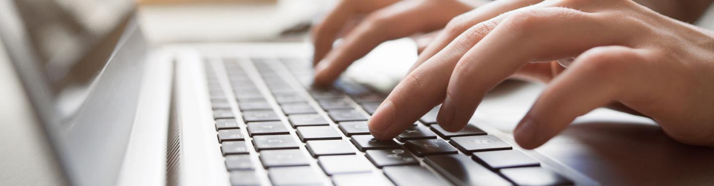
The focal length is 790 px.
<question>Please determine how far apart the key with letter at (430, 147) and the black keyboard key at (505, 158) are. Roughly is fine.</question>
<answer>About 2 centimeters</answer>
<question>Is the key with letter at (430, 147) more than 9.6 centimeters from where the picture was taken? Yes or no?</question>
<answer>Yes</answer>
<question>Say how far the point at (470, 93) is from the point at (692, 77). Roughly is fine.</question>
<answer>About 6 centimeters</answer>
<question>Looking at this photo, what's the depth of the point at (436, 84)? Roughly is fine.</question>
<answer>About 21 centimeters</answer>
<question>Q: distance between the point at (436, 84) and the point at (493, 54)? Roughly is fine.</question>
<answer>About 2 centimeters</answer>
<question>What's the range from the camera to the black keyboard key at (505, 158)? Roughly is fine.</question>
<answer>About 19 centimeters</answer>
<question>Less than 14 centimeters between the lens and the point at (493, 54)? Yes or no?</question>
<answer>No</answer>
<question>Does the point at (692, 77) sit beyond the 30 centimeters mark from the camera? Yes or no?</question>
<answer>No</answer>
